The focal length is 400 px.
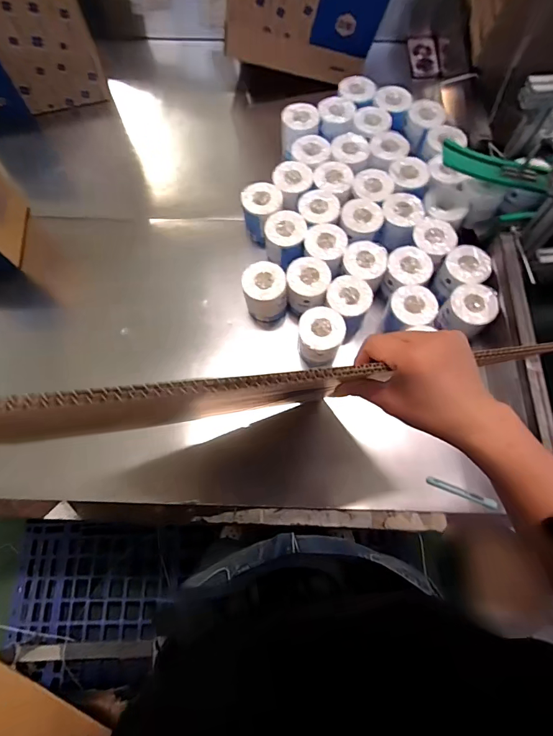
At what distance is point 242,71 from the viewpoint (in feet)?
4.629

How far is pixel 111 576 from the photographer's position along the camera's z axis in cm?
137.6

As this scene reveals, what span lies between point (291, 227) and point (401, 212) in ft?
0.880

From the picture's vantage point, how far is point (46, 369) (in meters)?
1.108

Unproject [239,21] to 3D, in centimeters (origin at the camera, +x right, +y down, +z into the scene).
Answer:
(-10.3, -96.4, 110.7)

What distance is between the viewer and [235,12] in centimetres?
109.4

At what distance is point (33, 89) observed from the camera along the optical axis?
3.873 ft

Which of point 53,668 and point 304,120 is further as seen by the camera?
point 53,668

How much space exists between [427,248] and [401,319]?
0.194 metres

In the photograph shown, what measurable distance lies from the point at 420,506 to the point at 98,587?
114.4cm

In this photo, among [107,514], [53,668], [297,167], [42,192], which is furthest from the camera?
[42,192]

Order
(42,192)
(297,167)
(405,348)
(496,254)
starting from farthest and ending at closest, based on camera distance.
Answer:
(42,192) > (297,167) > (496,254) > (405,348)

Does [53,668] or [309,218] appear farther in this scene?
[53,668]

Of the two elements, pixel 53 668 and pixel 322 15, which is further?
pixel 53 668

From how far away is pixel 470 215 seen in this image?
1001 mm

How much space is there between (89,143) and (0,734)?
5.104ft

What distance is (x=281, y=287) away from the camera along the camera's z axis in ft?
2.899

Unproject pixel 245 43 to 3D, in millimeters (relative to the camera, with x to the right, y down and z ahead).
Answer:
(-90, -935, 1146)

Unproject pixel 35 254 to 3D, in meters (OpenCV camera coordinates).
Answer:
(-0.638, -0.300, 1.054)

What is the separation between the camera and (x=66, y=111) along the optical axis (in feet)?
4.145

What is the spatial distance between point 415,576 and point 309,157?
3.160ft

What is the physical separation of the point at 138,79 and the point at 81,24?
35.7 cm

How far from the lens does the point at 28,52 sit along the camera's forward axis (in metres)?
1.087
